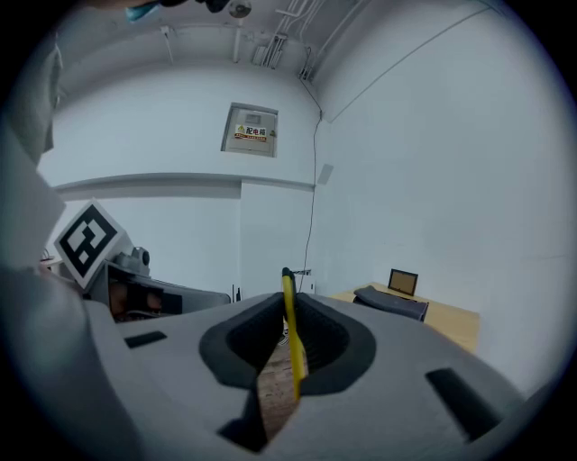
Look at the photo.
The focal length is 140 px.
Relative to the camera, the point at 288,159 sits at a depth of 1.11 metres.
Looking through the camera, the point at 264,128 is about 1.09 metres away.
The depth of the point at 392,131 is 0.59 metres.
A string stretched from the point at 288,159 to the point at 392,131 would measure 0.81 metres.
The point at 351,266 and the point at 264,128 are 1.39 metres apart.
